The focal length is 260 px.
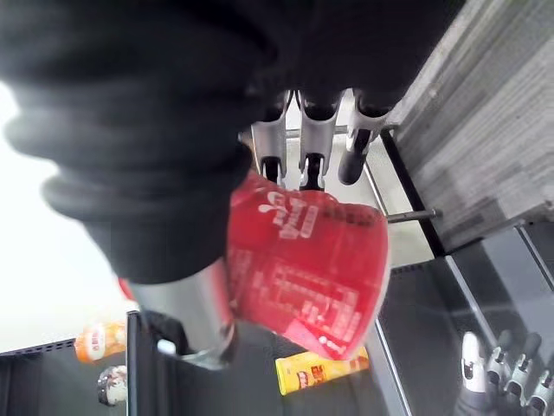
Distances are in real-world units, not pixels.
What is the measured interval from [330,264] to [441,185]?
930 mm

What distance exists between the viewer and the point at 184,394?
661 millimetres

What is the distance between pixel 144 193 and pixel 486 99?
2.953ft

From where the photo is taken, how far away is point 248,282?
3.72 inches

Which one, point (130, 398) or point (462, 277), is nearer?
point (130, 398)

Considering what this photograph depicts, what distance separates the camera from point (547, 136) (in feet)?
1.843

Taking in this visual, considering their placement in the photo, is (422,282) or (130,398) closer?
(130,398)

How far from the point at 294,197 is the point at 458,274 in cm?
77.8

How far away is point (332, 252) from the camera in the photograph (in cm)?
9.3

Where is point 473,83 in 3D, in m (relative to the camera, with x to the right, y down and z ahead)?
(0.542, -0.359, 0.693)

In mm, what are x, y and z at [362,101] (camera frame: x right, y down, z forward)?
(41, -52, 116)

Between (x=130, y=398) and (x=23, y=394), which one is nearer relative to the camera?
(x=130, y=398)

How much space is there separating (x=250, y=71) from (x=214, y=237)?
3.9cm

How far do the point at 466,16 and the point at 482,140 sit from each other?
1.066 feet

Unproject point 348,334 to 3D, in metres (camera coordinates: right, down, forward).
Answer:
(0.027, 0.040, 0.090)

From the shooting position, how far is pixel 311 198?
10.7 centimetres

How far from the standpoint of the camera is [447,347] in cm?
77.8

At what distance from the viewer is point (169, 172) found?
0.052 meters

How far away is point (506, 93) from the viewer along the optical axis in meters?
0.622

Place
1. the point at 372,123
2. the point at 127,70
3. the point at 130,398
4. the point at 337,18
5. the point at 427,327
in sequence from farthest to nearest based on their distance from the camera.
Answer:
the point at 427,327
the point at 130,398
the point at 372,123
the point at 337,18
the point at 127,70

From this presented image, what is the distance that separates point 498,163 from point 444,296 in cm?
38.4

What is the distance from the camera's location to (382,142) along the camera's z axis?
1095mm

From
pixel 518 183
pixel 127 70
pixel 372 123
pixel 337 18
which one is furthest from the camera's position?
pixel 518 183
